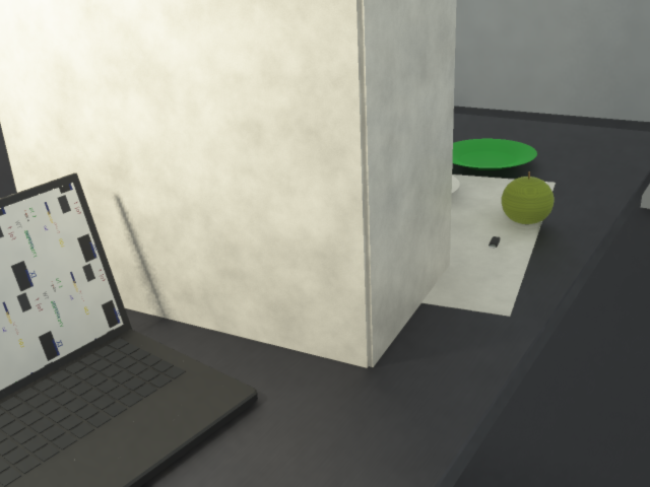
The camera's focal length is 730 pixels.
Distance of the spot at pixel <578, 129> from the lens?
148.2 centimeters

Depth of the plate at <492, 153> from the viewer?
136.0 centimeters

Could you tell me how far apart the plate at <492, 153> and the spot at pixel <15, 308> really are?
91.3 centimeters

Compared to the spot at pixel <15, 308>, how much farther from the lens is the spot at pixel <521, 180>?
32.2 centimeters

Looking at this photo, is the spot at pixel <416, 269> farther from the camera than the spot at pixel <478, 161>?
no

depth of the spot at pixel <171, 292>
85.4 centimeters

Let me know the depth of the spot at pixel <129, 286>.
88.3 centimeters

